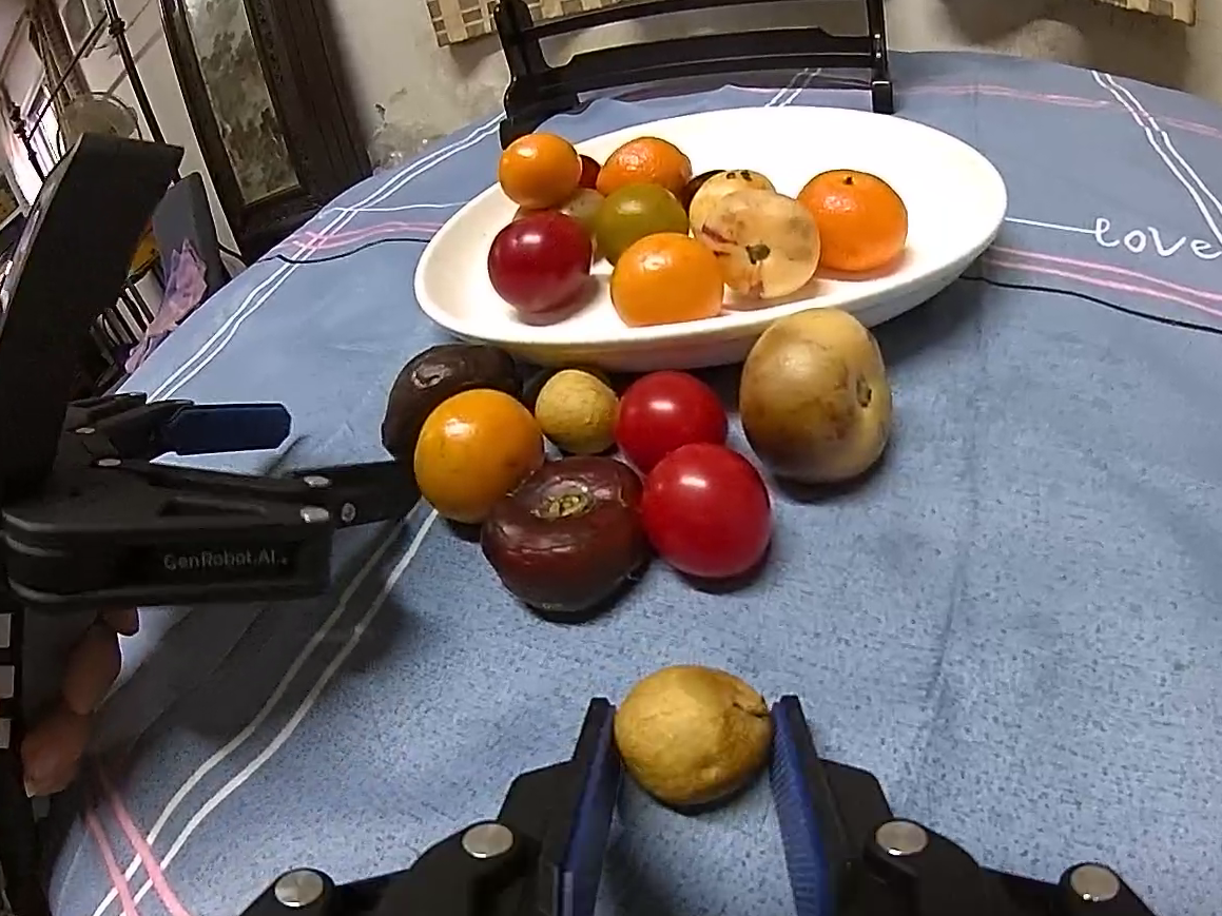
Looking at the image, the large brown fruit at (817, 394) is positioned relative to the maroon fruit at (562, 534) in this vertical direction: up.
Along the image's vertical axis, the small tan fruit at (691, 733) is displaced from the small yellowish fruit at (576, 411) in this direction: down.
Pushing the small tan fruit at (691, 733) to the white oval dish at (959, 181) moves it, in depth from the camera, farther
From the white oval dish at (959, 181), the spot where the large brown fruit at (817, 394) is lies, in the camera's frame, 88 millimetres to the left, 127 millimetres down and 92 millimetres back.
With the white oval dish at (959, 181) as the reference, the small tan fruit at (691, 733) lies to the left in the picture.
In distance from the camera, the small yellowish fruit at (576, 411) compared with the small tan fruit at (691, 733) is farther.
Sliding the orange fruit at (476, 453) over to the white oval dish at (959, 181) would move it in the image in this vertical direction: up.
